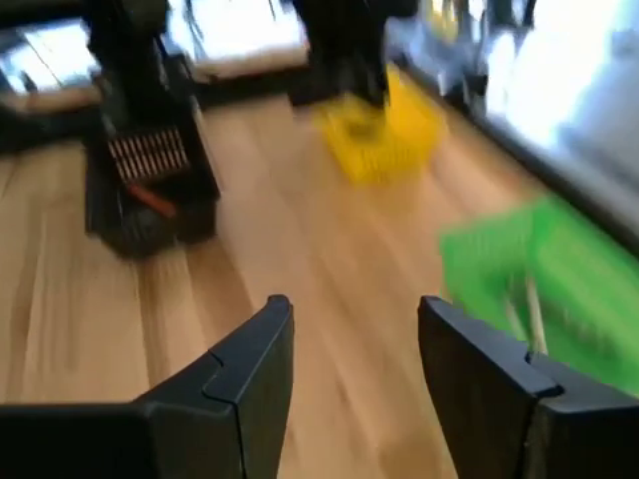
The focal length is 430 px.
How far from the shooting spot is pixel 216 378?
0.07 meters

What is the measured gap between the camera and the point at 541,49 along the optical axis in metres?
2.69

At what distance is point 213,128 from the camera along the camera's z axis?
1.817 ft

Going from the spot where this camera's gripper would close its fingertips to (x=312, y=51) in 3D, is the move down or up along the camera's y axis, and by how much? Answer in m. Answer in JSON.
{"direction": "up", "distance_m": 0.188}

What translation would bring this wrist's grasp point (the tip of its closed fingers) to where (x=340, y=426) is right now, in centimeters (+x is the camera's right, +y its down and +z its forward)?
(0.3, 10.6, 17.7)

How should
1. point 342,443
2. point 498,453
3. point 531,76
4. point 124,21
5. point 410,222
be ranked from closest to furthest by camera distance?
point 498,453 < point 342,443 < point 410,222 < point 124,21 < point 531,76

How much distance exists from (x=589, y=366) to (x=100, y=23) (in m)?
0.55

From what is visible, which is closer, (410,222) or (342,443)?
(342,443)

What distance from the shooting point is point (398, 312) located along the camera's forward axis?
348mm

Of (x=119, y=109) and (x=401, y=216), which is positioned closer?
(x=401, y=216)

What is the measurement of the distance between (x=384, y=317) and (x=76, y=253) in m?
0.29

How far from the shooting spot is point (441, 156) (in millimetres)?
492

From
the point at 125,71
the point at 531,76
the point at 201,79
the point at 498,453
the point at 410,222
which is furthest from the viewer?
the point at 531,76

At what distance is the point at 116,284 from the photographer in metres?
0.38

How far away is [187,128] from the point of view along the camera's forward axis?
18.69 inches

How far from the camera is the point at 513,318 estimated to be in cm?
32.9

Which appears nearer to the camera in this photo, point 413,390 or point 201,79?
point 413,390

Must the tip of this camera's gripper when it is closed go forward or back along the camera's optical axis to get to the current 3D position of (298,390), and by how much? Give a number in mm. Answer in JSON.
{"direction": "forward", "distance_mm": 196}

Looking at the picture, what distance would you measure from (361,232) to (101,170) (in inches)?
10.79

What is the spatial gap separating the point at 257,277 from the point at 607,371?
275 mm

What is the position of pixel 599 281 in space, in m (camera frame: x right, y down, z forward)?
(0.211, 0.032, 0.322)

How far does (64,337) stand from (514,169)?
462 millimetres

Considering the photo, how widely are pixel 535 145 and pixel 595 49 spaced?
2.85m

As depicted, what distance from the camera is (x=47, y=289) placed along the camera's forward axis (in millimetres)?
379

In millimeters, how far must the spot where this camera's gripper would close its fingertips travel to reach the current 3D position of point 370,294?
255

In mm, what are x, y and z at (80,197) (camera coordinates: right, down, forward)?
(-259, -45, 467)

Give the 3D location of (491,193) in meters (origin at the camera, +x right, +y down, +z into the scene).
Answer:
(0.178, -0.047, 0.444)
